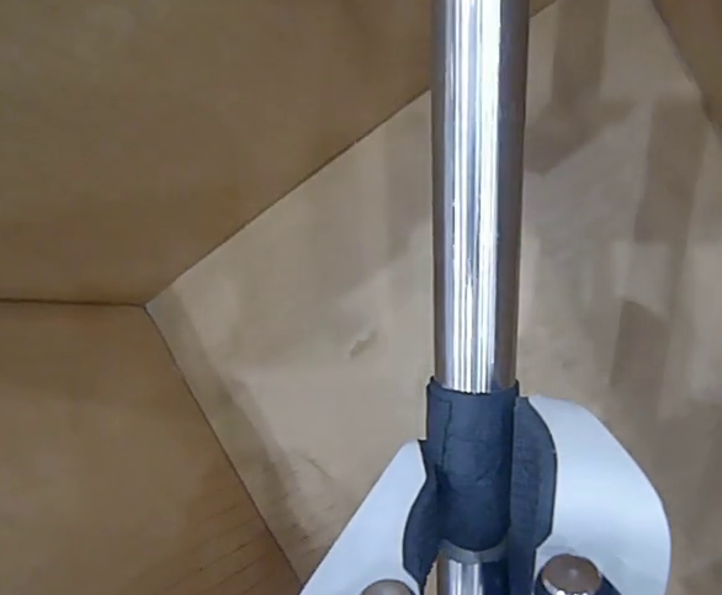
<question>Please tell me the depth of the box floor at (614, 311) as seen from the camera. (Unit: centimeters) Just the number.</question>
<answer>19.4</answer>
<question>closer one? the shiny metal rod at (478, 75) / the spot at (583, 208)</question>
<answer>shiny metal rod at (478, 75)</answer>
<question>nearer the camera? the spot at (266, 562) or the spot at (442, 478)</question>
<answer>spot at (442, 478)</answer>
<question>I need to know if the spot at (567, 57) is closer than 9 centimetres to the camera. (Y/N)</question>
<answer>N</answer>
